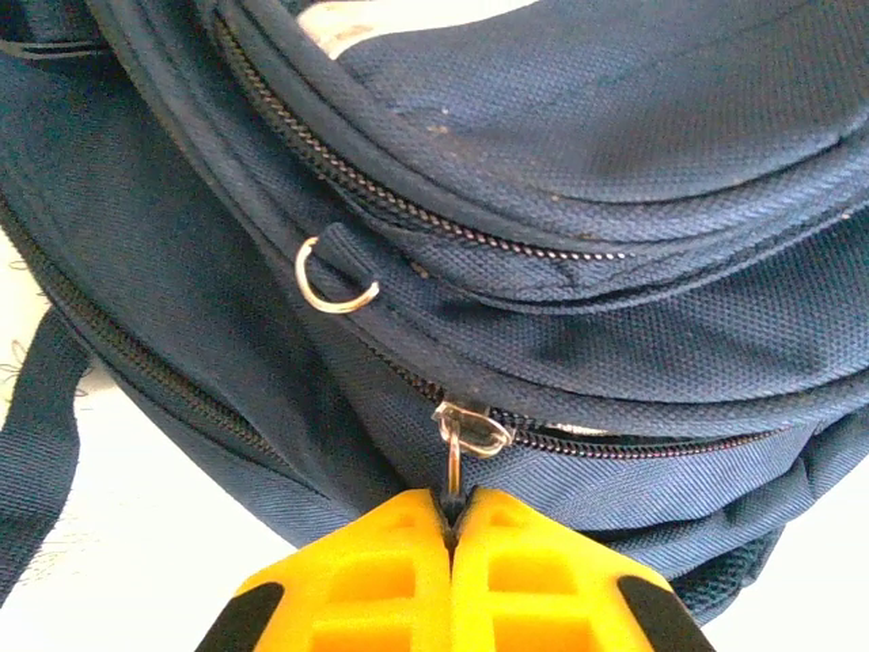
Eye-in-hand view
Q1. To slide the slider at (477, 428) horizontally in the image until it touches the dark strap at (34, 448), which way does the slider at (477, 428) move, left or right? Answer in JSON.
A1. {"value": "left"}

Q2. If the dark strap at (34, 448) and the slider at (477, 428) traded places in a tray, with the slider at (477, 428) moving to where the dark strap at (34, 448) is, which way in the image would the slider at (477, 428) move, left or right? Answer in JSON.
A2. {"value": "left"}

